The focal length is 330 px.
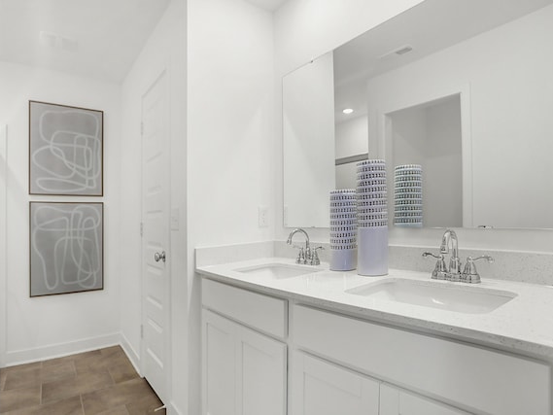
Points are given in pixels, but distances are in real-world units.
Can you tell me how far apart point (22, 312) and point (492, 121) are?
3434 millimetres

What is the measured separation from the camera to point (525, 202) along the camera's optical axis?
117 cm

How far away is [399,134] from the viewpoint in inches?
60.1

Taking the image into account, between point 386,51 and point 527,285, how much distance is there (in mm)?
1121

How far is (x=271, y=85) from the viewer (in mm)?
2117

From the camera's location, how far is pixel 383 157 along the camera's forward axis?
1572 mm

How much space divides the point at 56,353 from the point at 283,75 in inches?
115

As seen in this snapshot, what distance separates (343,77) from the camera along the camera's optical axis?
1.73 meters

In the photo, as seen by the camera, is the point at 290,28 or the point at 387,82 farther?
the point at 290,28

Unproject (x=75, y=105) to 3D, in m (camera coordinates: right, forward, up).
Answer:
(-1.81, 2.90, 0.92)

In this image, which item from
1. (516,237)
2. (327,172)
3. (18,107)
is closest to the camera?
(516,237)

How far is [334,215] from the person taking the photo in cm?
160

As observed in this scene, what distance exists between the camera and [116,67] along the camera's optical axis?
2801 millimetres

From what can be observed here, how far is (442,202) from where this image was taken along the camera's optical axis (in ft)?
4.51

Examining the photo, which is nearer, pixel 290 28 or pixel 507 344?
pixel 507 344

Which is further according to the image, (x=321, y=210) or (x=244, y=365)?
(x=321, y=210)

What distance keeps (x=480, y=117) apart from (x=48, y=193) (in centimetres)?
310

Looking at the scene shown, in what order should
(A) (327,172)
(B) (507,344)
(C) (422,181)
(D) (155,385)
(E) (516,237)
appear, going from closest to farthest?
1. (B) (507,344)
2. (E) (516,237)
3. (C) (422,181)
4. (A) (327,172)
5. (D) (155,385)

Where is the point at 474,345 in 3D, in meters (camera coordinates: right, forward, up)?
(0.45, 0.77, -0.31)

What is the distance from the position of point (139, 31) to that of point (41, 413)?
8.36 ft

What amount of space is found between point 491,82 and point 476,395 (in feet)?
3.47

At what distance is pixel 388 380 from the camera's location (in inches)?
35.3

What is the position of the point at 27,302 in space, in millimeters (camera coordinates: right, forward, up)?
(-2076, 2670, -795)
